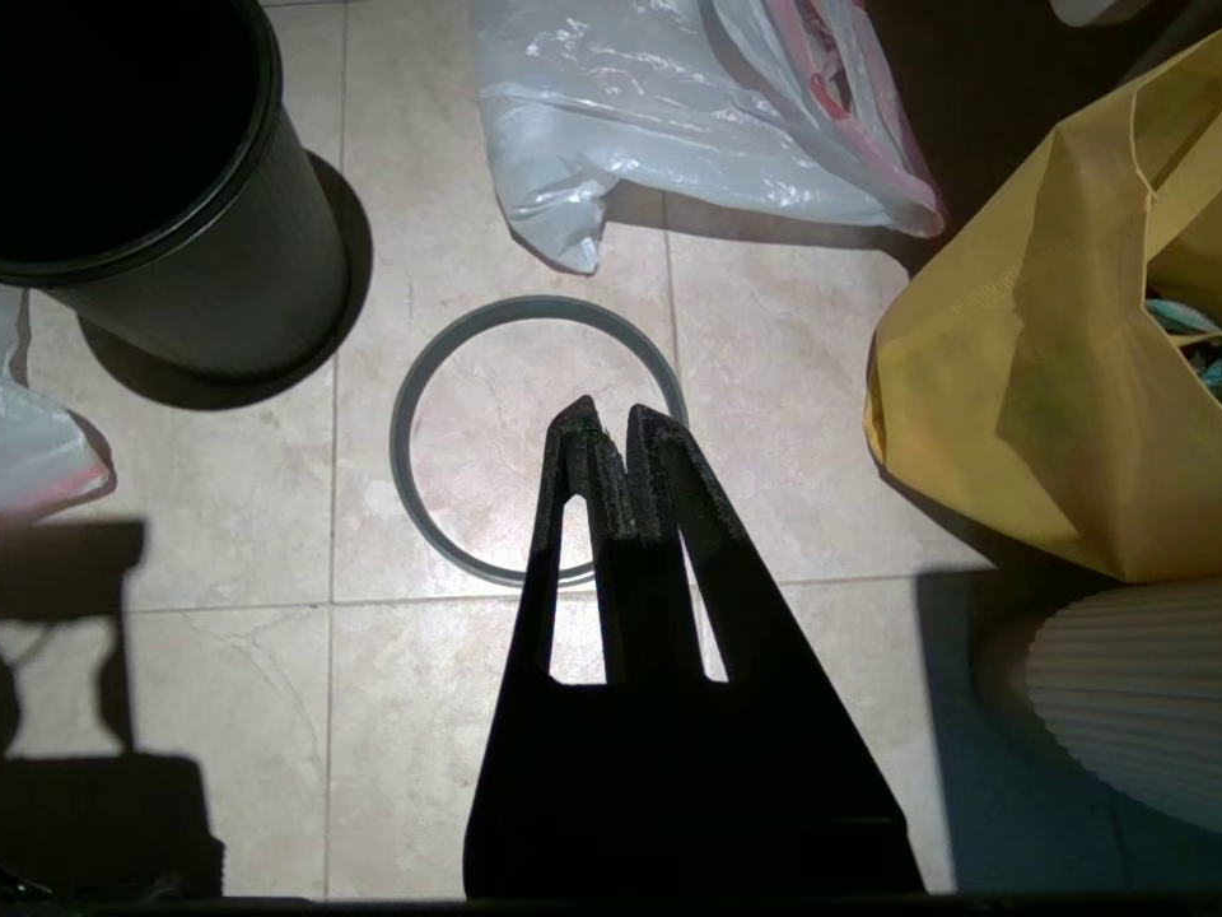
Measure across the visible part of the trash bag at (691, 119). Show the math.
Actual span ≈ 34.7 cm
Endpoints: (487, 141), (897, 97)
Span in the image = √((897 − 487)² + (141 − 97)²) = 412 px
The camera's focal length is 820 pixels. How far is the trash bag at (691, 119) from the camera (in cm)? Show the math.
Depth = focal length × actual span ÷ span in the image = 820 × 34.7 ÷ 412 = 69.1 cm
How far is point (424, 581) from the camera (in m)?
0.690
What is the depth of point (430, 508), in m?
0.704
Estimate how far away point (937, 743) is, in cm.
64.9
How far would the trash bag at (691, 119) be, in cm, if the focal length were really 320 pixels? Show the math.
Depth = focal length × actual span ÷ span in the image = 320 × 34.7 ÷ 412 = 27.0 cm
